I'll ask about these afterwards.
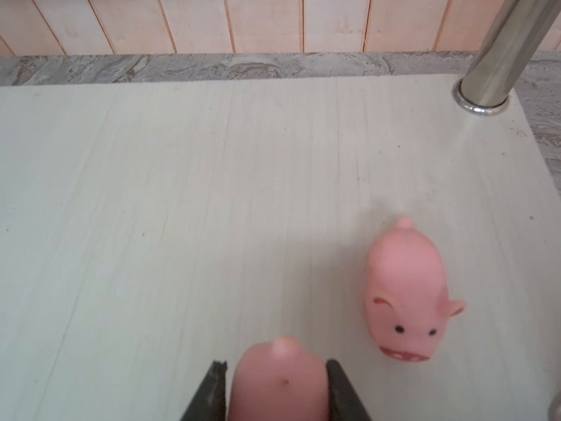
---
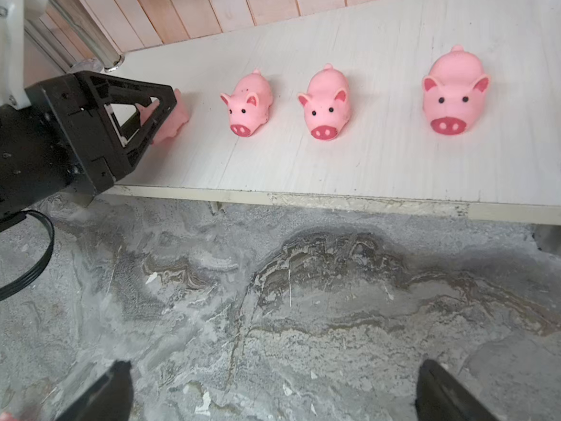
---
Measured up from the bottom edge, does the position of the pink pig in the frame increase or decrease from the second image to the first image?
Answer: decrease
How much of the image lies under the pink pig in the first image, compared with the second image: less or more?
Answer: less
